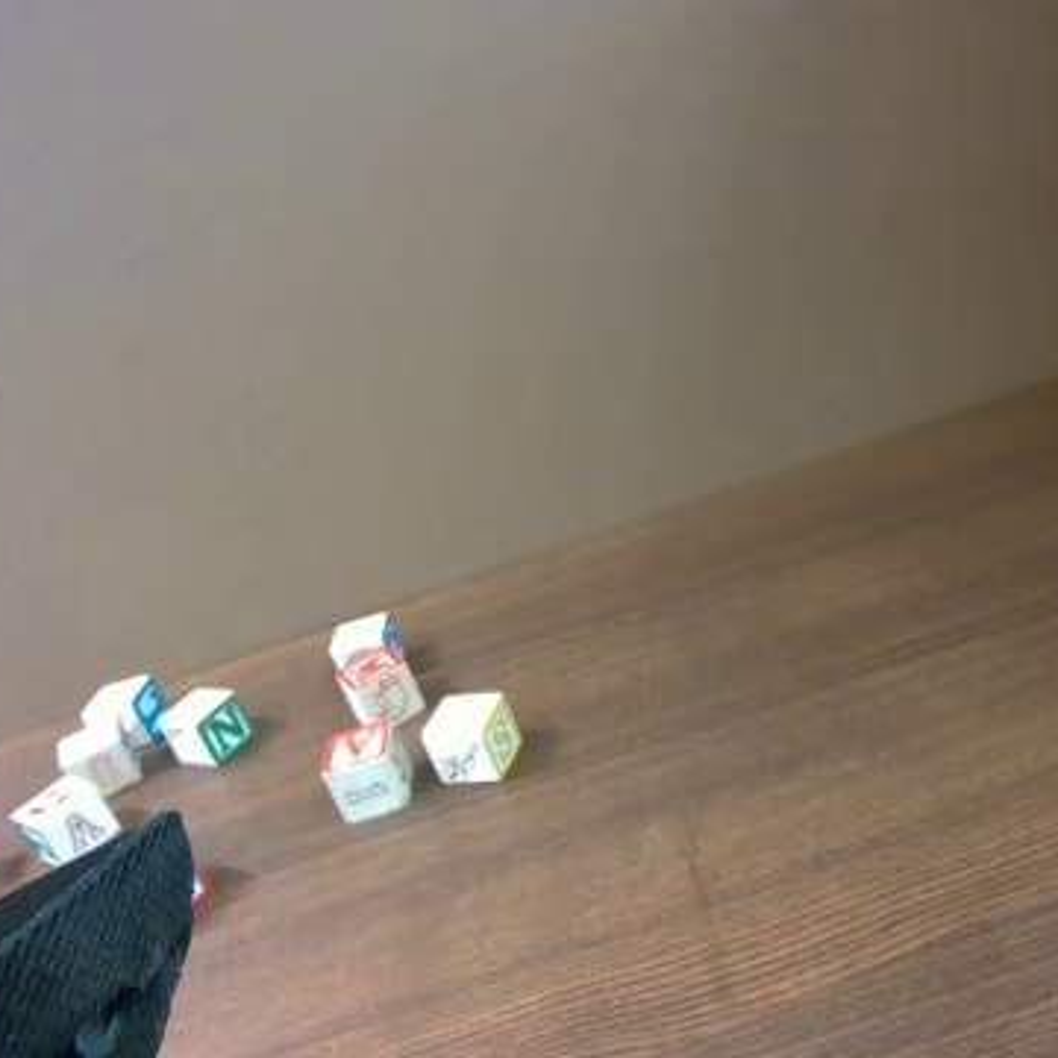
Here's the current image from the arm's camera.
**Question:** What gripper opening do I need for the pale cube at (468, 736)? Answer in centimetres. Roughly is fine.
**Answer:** roughly 4 centimetres

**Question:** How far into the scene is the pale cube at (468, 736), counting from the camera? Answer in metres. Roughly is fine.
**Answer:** roughly 0.42 metres

